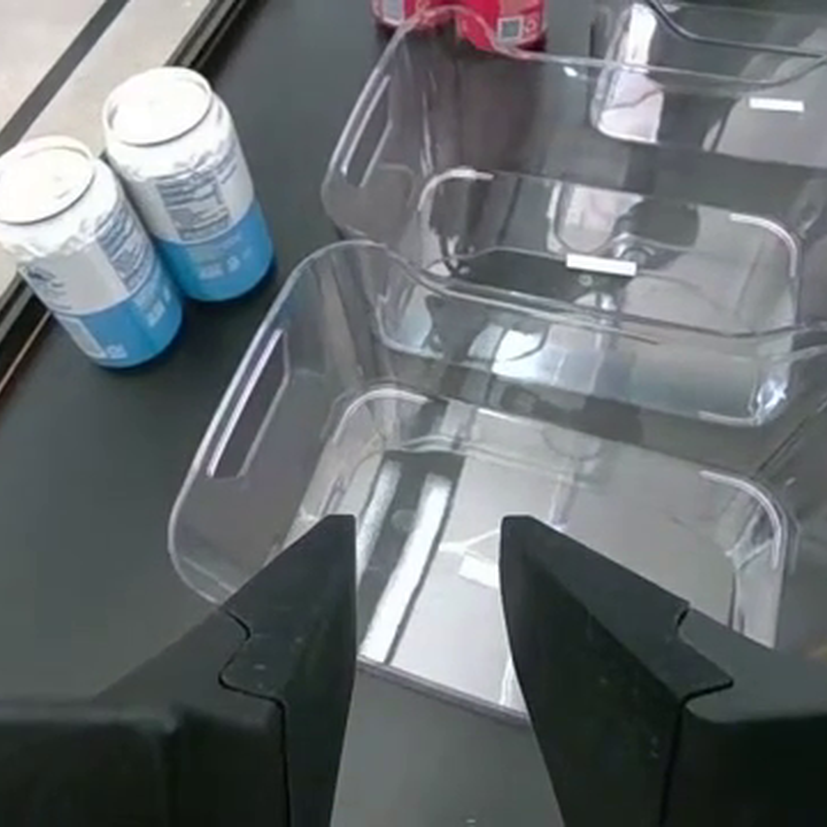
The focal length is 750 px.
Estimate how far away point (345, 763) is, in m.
0.330
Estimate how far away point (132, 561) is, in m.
0.386
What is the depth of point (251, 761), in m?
0.052
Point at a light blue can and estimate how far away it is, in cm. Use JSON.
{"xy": [173, 150], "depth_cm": 35.5}
